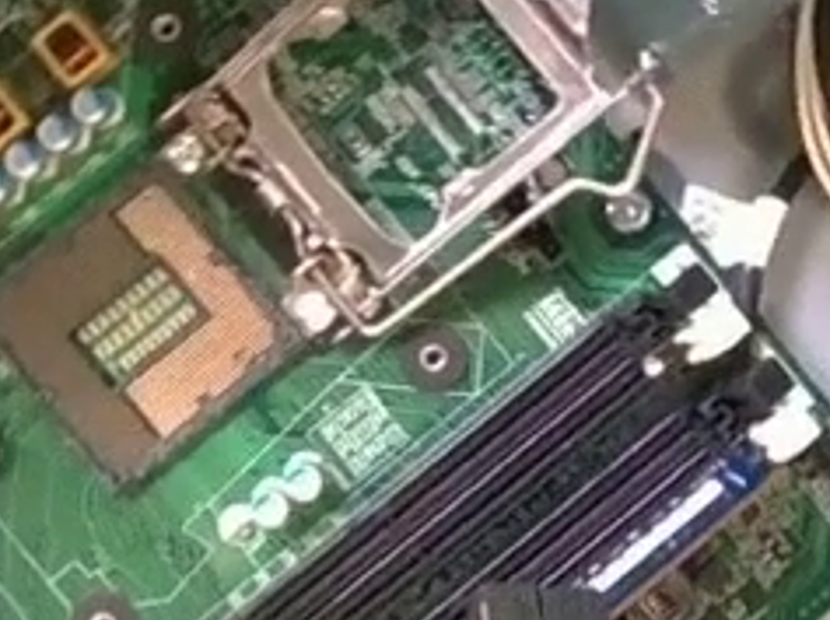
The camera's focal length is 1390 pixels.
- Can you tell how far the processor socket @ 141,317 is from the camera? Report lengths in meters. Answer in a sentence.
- The camera is separated from the processor socket @ 141,317 by 0.242 m.
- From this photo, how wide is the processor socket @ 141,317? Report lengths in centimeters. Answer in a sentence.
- Edge to edge, the processor socket @ 141,317 spans 3.9 cm.
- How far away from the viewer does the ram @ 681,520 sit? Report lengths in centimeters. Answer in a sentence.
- The range from the camera to the ram @ 681,520 is 22.6 cm.
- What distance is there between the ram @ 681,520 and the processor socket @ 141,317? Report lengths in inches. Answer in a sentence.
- A string stretched from the ram @ 681,520 to the processor socket @ 141,317 would measure 3.9 in.
